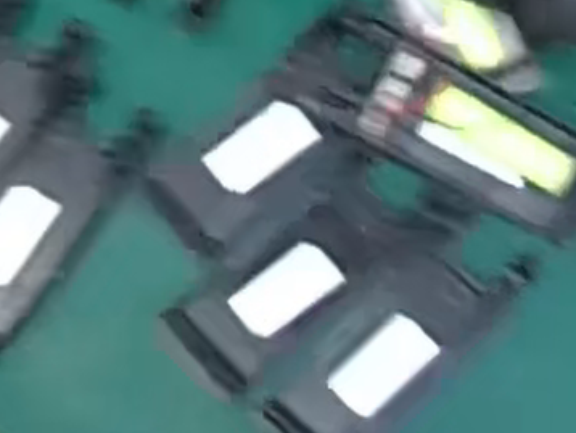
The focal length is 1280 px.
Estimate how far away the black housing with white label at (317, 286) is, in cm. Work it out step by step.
Edge pixels: (214, 384), (433, 218)
Actual span ~ 9.4 cm
Span in the image = sqrt((433 - 214)**2 + (384 - 218)**2) = 275 px
Distance from the camera = focal length * actual span / span in the image = 1280 * 9.4 / 275 = 43.8 cm
